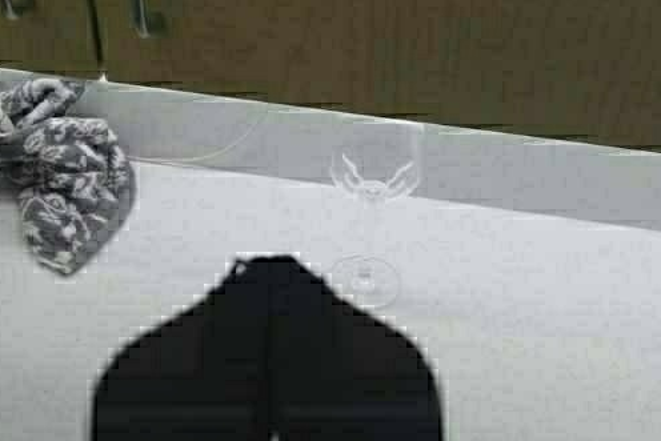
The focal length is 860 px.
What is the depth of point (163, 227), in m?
0.838
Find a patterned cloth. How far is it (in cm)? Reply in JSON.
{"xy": [71, 168], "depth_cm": 82.8}
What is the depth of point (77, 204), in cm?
82.8
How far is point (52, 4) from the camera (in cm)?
41.7
